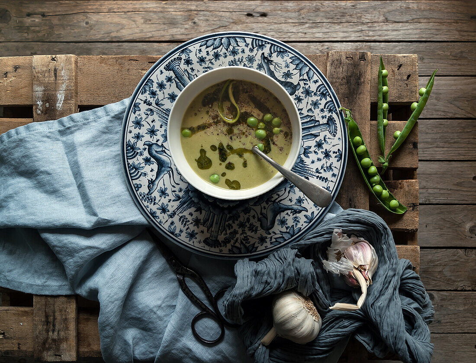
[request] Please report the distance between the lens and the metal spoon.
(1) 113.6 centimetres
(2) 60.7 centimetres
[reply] (2)
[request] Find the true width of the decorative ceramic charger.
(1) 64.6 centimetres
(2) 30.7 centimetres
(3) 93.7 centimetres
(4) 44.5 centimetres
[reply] (2)
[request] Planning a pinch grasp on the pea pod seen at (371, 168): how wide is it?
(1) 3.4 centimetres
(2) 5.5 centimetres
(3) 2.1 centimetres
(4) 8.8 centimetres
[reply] (3)
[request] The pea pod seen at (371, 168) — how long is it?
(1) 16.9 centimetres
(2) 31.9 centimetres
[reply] (1)
